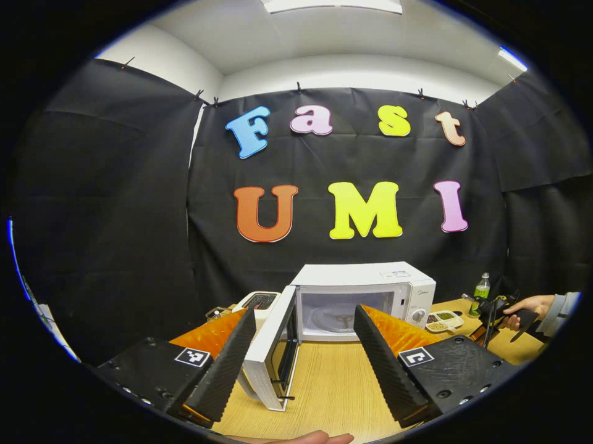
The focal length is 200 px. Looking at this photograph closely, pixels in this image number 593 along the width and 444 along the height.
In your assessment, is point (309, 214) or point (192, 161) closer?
point (309, 214)

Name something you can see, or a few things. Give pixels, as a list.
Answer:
- turntable (335,317)
- desk (325,383)

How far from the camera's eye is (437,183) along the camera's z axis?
787 mm

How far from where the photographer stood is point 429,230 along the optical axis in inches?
30.58

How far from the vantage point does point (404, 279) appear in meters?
0.464

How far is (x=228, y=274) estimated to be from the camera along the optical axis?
0.936 m

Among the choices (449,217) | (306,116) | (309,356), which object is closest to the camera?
(309,356)

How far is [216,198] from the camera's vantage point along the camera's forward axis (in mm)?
960

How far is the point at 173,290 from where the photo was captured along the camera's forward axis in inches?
31.13

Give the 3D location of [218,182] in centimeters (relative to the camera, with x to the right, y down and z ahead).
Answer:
(-41.4, -23.8, 96.8)

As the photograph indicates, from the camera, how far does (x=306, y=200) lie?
89.8cm

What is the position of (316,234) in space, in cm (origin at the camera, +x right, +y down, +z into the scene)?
(8.9, 6.1, 87.7)

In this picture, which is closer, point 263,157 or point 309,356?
point 309,356

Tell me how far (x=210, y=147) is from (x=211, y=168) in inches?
6.32

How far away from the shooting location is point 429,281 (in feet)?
1.363

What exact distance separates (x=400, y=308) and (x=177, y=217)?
3.428 feet

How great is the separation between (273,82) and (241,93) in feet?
0.824

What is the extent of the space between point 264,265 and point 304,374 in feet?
1.974
